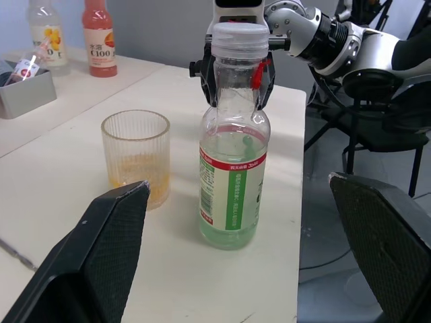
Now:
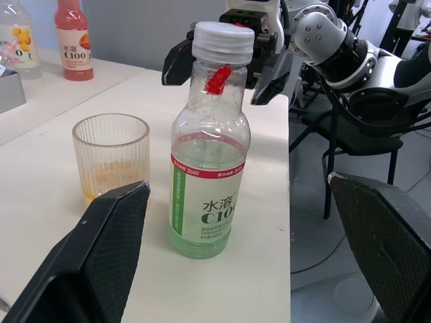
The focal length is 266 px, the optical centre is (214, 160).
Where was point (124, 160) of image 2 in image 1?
[147, 153]
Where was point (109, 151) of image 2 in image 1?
[134, 145]
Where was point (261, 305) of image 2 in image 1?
[270, 290]
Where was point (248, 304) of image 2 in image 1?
[258, 288]
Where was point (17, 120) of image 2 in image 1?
[49, 115]
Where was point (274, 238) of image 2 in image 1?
[285, 229]
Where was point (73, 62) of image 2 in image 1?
[99, 59]
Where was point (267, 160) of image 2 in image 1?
[281, 155]
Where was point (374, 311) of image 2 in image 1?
hidden
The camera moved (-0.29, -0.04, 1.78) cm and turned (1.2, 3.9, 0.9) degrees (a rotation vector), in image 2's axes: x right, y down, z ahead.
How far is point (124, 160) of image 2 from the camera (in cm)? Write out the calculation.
Same point in image 1: (147, 153)
Lens distortion: small
Corrected for the turn = (147, 153) rotated by (-1.2, -3.9, -0.9) degrees = (127, 160)
Disparity in x = 127 - 124 = 3 px, too small to triangulate
Estimated depth ≈ 23.5 cm
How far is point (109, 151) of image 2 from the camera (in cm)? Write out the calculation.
Same point in image 1: (134, 145)
Lens distortion: small
Corrected for the turn = (134, 145) rotated by (-1.2, -3.9, -0.9) degrees = (114, 152)
Disparity in x = 114 - 109 = 5 px, too small to triangulate
Estimated depth ≈ 22.5 cm
